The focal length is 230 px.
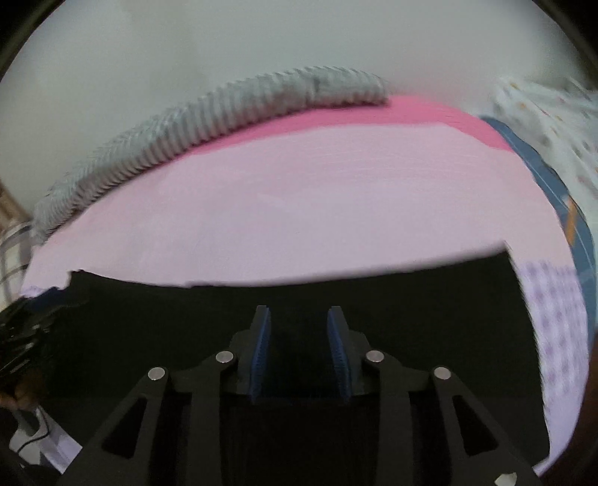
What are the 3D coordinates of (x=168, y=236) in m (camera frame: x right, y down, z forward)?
(-0.143, -0.018, 0.227)

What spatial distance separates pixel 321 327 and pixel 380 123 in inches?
11.18

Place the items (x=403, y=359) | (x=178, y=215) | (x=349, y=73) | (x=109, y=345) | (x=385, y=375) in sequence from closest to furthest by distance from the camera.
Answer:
(x=385, y=375), (x=403, y=359), (x=109, y=345), (x=178, y=215), (x=349, y=73)

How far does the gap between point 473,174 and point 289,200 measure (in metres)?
0.214

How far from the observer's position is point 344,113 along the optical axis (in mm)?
304

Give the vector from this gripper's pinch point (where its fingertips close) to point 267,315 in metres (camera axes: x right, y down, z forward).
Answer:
(-0.016, -0.005, -0.017)

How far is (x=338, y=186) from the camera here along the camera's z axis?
0.215 metres

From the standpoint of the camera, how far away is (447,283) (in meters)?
0.138

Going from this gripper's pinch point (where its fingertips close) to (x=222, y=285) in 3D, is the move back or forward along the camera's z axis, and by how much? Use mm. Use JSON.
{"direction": "forward", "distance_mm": 47}

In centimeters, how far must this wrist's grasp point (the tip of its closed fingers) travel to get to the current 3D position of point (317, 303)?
2.6

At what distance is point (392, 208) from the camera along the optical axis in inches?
7.39

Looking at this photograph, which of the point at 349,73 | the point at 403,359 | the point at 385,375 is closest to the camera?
the point at 385,375

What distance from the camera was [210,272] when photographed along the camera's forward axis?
0.615ft

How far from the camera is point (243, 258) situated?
0.189 m

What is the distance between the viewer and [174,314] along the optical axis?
161 millimetres

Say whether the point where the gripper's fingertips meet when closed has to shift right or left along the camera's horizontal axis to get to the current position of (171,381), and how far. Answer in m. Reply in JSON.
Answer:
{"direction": "left", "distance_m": 0.046}

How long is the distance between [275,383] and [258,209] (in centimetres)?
15.5

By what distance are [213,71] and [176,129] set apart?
176 mm

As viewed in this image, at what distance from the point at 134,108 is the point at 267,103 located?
36.7cm

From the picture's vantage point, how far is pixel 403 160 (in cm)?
22.2

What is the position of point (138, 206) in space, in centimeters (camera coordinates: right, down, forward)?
(-23.9, -7.1, 28.3)

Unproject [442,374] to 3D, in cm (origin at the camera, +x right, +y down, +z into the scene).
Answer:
(5.2, 4.3, 6.2)

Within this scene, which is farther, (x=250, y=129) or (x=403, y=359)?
(x=250, y=129)

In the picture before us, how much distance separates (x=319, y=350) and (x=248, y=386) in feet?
0.232

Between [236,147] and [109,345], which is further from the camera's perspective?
[236,147]

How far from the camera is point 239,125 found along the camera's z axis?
345 millimetres

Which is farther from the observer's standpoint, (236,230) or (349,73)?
(349,73)
